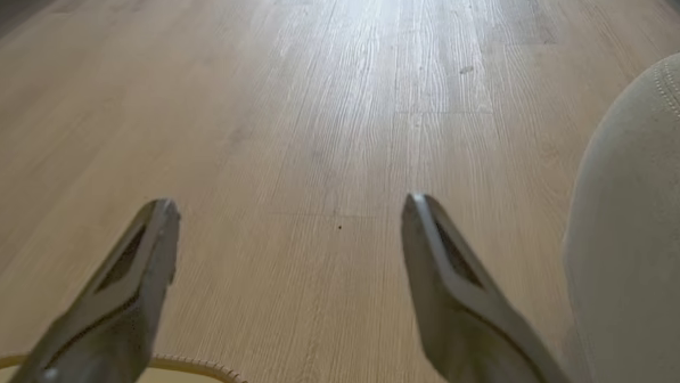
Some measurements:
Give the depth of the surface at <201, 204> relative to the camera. around 88.8 cm
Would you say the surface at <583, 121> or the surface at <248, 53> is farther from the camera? the surface at <248, 53>
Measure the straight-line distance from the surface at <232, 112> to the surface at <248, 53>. around 27.6 cm
